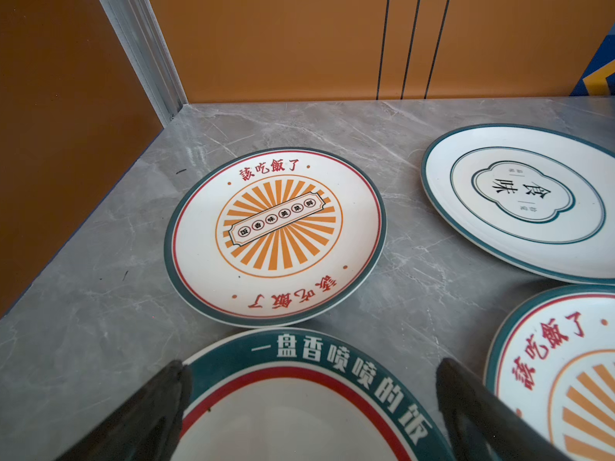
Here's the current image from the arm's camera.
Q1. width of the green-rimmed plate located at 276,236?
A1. 17.4 cm.

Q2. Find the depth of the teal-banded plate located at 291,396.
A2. 14.9 cm.

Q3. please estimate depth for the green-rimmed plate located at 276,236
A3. 22.2 cm.

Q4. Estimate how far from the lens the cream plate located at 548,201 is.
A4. 22.3 cm.

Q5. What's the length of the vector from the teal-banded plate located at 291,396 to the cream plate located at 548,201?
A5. 25.5 cm.

